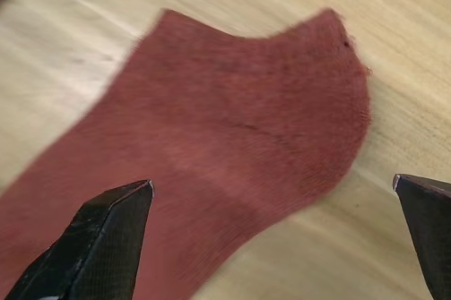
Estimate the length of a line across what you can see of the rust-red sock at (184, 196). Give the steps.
Physical size ~ 8.2 cm
Edge pixels: (90, 111), (240, 246)
Size in pixels = sqrt((240 - 90)**2 + (246 - 111)**2) = 202 px
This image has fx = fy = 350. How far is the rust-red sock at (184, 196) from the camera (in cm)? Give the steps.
Depth = focal length * physical size / size in pixels = 350 * 8.2 / 202 = 14.2 cm
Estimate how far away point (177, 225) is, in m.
0.138
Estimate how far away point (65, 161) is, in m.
0.138
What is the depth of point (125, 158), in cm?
13.7
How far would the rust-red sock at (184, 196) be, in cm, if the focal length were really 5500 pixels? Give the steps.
Depth = focal length * physical size / size in pixels = 5500 * 8.2 / 202 = 223.3 cm
